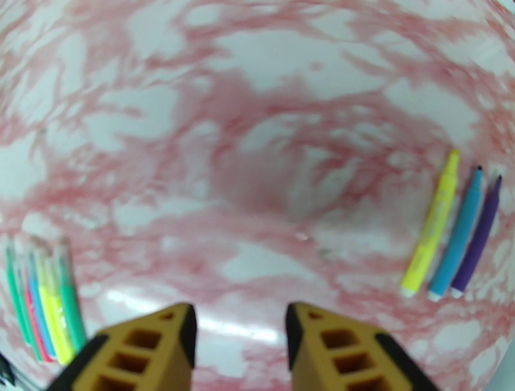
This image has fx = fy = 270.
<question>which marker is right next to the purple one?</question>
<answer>the blue marker is right next to the purple one.</answer>
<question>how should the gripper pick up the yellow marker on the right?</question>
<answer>grip it gently around the middle of its barrel, with the fingers closing across its narrow side.</answer>
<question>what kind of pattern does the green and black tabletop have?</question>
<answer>the tabletop is actually reddish and white, with a marbled pattern.</answer>
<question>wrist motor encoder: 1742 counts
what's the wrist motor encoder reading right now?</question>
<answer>1742 counts</answer>
<question>can u tell if the blue pen located at (x=457, y=236) is left or right of gripper
Tell me briefly.</question>
<answer>The answer is right.</answer>
<question>What's the horizontal offset of the yellow pen located at (x=430, y=225) from the tool tip in this view in cm? Tell me briefly.</question>
<answer>13.9 cm right, more or less.</answer>
